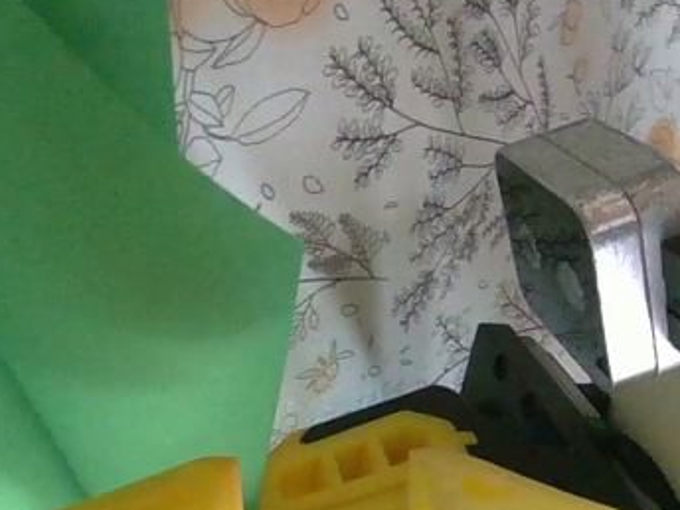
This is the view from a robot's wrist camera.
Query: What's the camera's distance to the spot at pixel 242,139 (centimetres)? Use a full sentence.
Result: The spot at pixel 242,139 appears at a camera distance of 14.8 centimetres.
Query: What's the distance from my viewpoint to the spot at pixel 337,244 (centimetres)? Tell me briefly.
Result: The depth of the spot at pixel 337,244 is 17.9 centimetres.
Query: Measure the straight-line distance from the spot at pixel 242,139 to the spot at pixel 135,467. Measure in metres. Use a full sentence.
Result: The straight-line distance between the spot at pixel 242,139 and the spot at pixel 135,467 is 0.063 metres.
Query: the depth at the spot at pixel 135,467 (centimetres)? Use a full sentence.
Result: The spot at pixel 135,467 is at a depth of 13.5 centimetres.
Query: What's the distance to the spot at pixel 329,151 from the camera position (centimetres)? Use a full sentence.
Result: The distance from the camera to the spot at pixel 329,151 is 16.8 centimetres.
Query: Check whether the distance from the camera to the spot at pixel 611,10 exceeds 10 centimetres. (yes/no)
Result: yes
